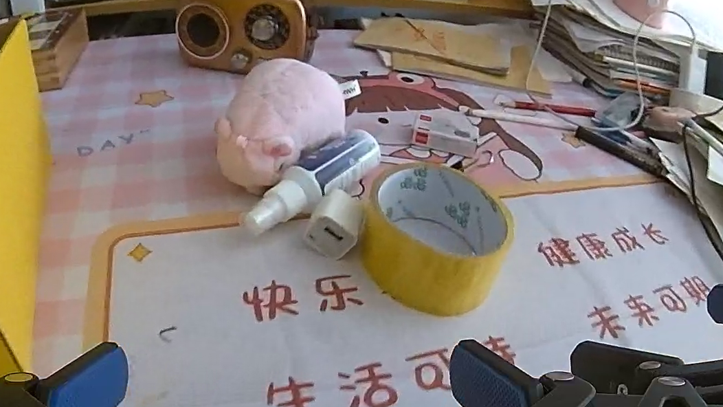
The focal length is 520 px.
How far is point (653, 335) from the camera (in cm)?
26.4
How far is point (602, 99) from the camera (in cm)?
52.6
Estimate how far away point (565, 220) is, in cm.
34.7
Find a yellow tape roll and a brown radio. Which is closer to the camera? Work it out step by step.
Yellow tape roll: at (409, 242), depth ~ 26.3 cm
Brown radio: at (233, 25), depth ~ 46.9 cm
Depths: 26.3 < 46.9
Closer to the camera: yellow tape roll
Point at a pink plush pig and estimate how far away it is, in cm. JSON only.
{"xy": [286, 106], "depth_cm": 32.1}
